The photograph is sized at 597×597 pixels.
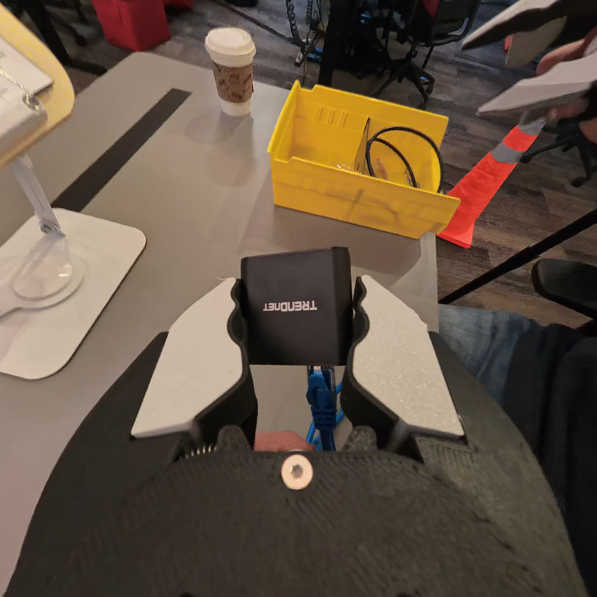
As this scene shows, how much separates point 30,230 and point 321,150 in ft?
1.658

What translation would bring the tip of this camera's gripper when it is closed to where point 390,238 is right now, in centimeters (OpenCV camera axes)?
(16.1, -9.4, 29.5)

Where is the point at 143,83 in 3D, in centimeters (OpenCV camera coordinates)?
(-34.7, -48.2, 56.1)

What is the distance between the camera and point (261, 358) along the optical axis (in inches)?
4.54

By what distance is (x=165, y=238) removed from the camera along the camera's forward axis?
383mm

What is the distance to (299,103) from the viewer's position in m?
0.462

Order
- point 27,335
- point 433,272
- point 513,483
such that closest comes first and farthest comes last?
1. point 513,483
2. point 27,335
3. point 433,272

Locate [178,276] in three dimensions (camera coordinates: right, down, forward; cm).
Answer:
(-17.2, -3.1, 35.7)

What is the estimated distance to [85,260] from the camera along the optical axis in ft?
1.140

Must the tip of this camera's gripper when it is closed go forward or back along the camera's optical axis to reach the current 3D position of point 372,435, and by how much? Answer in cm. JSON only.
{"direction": "back", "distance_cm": 8.5}

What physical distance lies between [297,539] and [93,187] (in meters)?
0.546

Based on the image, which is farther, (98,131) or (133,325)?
(98,131)

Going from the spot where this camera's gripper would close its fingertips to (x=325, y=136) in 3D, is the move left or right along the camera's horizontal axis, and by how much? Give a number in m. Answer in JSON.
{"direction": "right", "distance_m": 0.053}

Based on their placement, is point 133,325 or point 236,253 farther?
point 236,253

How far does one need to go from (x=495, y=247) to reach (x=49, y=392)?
190.6 centimetres

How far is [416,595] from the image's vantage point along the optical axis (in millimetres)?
36

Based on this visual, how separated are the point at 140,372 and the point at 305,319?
0.204 ft

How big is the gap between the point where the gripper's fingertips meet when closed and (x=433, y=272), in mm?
355

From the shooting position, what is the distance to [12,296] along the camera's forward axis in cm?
30.8

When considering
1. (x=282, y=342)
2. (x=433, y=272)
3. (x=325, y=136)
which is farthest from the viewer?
(x=325, y=136)

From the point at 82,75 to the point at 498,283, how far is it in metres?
2.954

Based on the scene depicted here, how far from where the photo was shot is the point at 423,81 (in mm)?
2274

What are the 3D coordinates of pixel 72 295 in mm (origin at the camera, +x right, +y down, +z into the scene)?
(-292, -4, 324)

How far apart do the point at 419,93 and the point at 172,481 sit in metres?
3.077

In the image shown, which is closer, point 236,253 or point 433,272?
point 236,253

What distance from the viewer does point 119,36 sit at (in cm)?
187.8

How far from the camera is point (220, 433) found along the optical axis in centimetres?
5.9
